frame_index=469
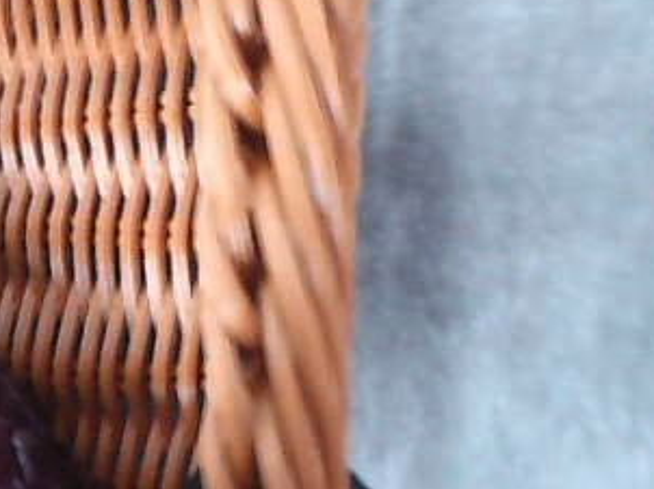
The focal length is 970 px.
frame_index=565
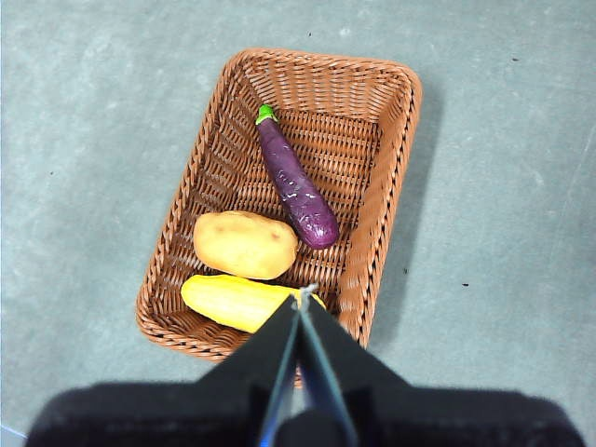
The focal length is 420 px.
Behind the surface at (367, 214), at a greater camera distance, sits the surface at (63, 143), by 12.3 cm.
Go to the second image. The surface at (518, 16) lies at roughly 45.2 cm from the camera.
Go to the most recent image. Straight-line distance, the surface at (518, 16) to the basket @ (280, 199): 32.9 cm.
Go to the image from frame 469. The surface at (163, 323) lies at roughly 17.3 cm from the camera.
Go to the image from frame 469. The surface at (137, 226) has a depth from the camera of 17.7 cm.
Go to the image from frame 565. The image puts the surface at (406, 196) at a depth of 41.2 cm.
